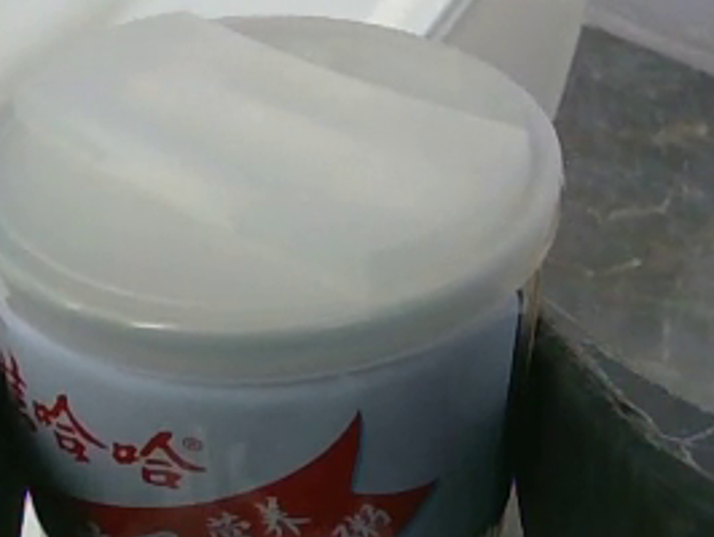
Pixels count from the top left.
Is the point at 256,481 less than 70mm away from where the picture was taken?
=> nope
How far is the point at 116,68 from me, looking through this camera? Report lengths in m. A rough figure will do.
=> 0.12
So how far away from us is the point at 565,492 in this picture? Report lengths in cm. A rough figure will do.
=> 12
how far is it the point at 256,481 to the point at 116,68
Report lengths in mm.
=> 53
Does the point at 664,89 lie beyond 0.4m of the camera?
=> yep
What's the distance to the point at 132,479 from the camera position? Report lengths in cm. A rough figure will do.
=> 11
